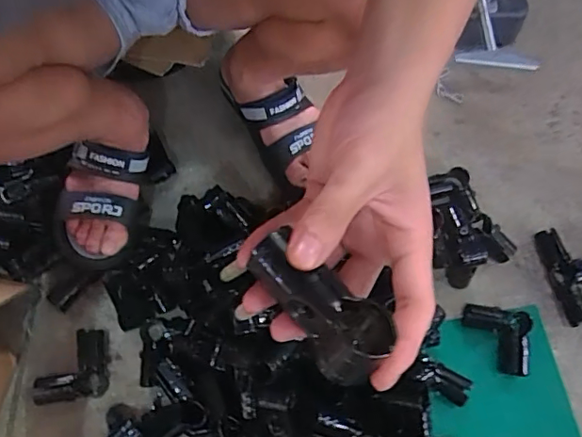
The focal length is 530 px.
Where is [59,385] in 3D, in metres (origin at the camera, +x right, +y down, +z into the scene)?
(-0.281, 0.203, 0.648)

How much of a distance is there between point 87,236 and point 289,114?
0.317 metres

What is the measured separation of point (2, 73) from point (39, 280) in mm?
384

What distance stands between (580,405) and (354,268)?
20.95 inches

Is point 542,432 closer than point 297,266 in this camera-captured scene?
No

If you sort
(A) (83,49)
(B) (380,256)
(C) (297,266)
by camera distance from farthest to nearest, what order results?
(A) (83,49) > (B) (380,256) > (C) (297,266)

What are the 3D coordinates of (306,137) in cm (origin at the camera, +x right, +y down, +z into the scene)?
(2.2, -11.4, 74.9)

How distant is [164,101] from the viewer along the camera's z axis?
0.815 m

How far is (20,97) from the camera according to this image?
0.431m

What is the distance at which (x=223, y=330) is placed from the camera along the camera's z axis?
0.592m

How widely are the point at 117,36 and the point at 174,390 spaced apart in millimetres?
395

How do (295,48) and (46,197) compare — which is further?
(46,197)

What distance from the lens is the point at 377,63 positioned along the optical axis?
30.7cm

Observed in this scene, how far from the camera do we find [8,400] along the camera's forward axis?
0.660 metres

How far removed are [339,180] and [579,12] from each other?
0.860m

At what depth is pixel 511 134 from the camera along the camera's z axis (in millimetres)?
835

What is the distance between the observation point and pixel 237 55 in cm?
71.1

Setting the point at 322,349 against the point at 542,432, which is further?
the point at 542,432

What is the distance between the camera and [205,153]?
2.605 feet

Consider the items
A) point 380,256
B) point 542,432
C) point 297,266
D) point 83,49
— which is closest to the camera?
point 297,266

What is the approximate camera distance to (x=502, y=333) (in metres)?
0.696

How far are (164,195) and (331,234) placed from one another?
0.541m

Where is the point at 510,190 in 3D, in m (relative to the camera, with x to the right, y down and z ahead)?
(0.327, -0.041, 0.794)
